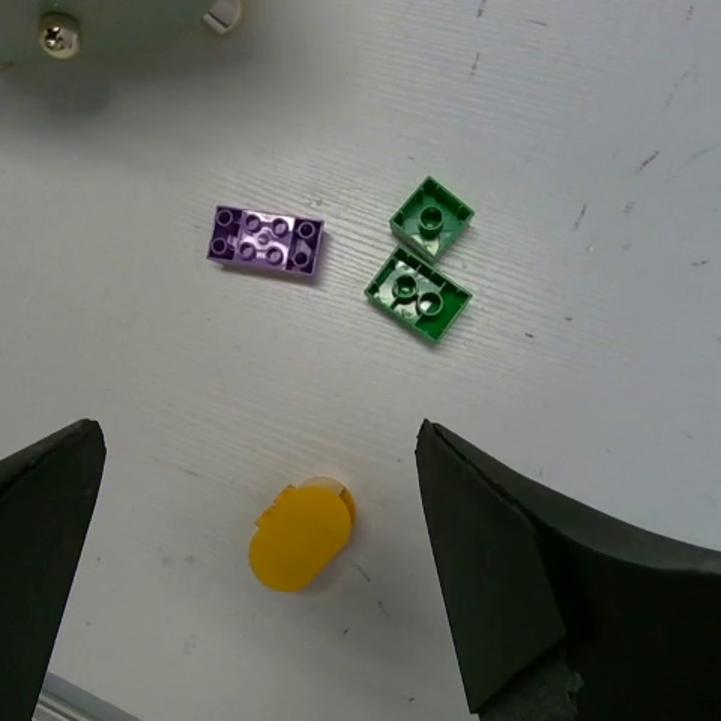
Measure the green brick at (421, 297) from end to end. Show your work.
Physical size ≈ 4.7 cm
Edges: (381, 270), (453, 319)
Size in pixels = √((453 − 381)² + (319 − 270)²) = 87 px
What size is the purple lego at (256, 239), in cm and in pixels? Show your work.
Physical size ≈ 6.2 cm
Edges: (214, 233), (319, 249)
Size in pixels = √((319 − 214)² + (249 − 233)²) = 106 px
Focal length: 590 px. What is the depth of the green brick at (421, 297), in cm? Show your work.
Distance = focal length × physical size ÷ size in pixels = 590 × 4.7 ÷ 87 = 31.9 cm
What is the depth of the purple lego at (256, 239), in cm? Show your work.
Distance = focal length × physical size ÷ size in pixels = 590 × 6.2 ÷ 106 = 34.5 cm
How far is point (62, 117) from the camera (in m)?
0.378
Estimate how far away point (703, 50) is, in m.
0.305
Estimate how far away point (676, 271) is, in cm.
30.6
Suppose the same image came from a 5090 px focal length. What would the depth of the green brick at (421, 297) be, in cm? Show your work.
Distance = focal length × physical size ÷ size in pixels = 5090 × 4.7 ÷ 87 = 275.0 cm
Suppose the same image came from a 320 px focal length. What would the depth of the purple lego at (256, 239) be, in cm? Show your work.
Distance = focal length × physical size ÷ size in pixels = 320 × 6.2 ÷ 106 = 18.7 cm
